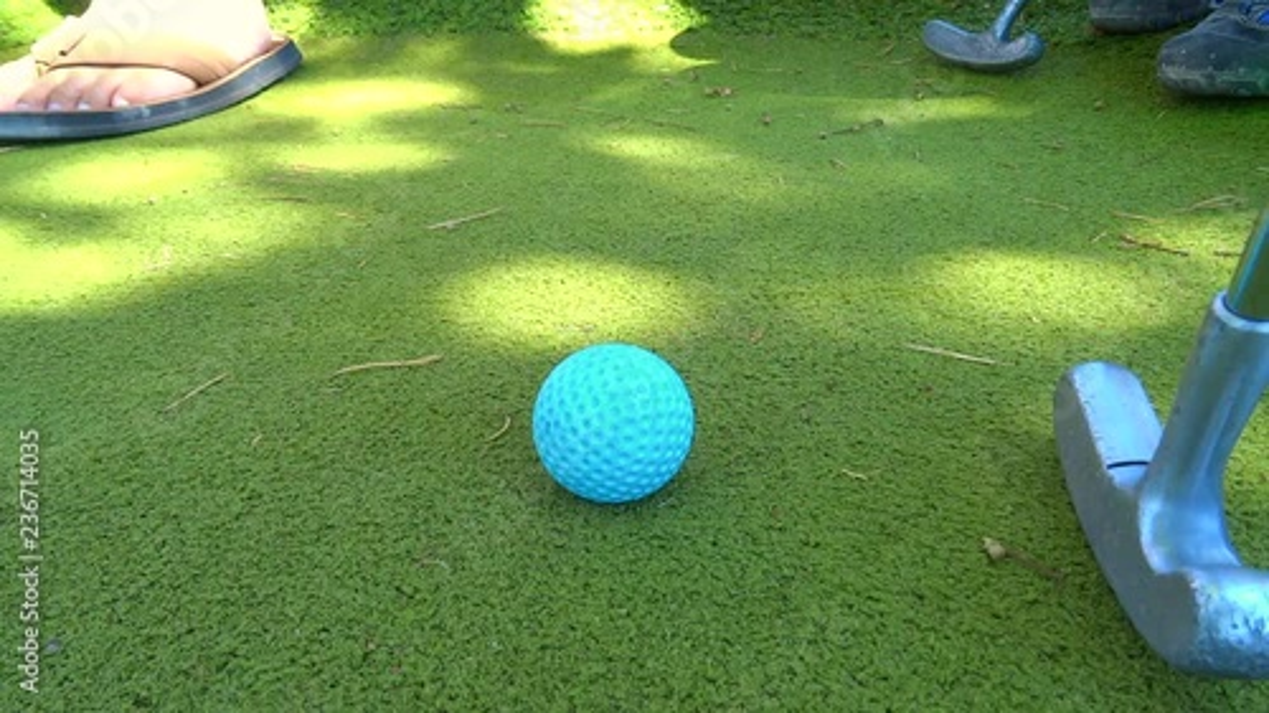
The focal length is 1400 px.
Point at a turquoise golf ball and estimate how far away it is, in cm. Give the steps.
Position in the image: (612, 422)
Edges: (534, 442), (691, 404)
Size in the image = √((691 − 534)² + (442 − 404)²) = 162 px
Physical size ≈ 4.3 cm
Depth = focal length × physical size ÷ size in the image = 1400 × 4.3 ÷ 162 = 37.2 cm
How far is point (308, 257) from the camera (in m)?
0.510
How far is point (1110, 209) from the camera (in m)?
0.523
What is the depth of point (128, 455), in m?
0.403
